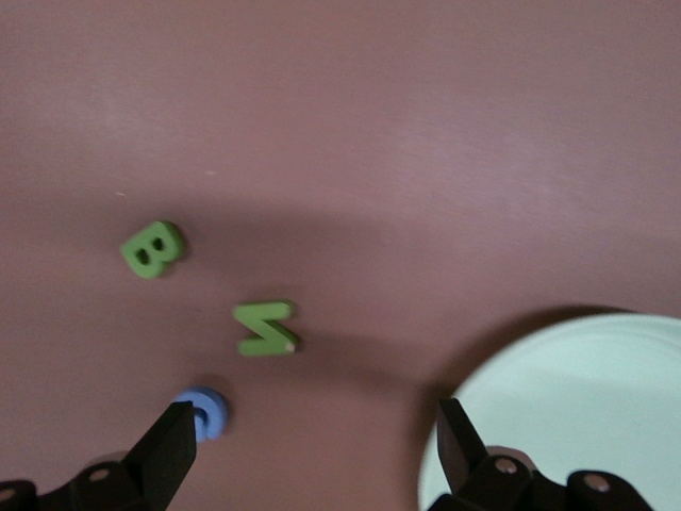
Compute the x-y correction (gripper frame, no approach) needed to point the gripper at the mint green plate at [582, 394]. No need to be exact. 14 cm to the right, then 2 cm down
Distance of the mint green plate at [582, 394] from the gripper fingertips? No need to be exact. ~16 cm
